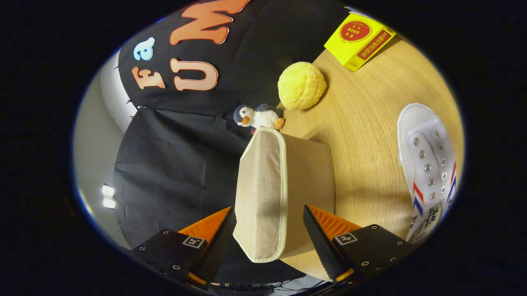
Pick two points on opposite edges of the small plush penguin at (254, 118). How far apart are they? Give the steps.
Real size ≈ 20.0 cm
Opposite edges: (234, 120), (281, 117)
Apparent size = √((281 − 234)² + (120 − 117)²) = 47 px
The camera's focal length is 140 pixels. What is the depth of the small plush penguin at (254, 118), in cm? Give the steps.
Depth = focal length × real size / apparent size = 140 × 20.0 / 47 = 59.6 cm
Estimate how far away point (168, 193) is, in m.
0.756
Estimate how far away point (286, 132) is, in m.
0.527
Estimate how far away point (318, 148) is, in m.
0.263
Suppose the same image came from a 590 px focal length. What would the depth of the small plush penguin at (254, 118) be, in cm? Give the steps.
Depth = focal length × real size / apparent size = 590 × 20.0 / 47 = 251.1 cm
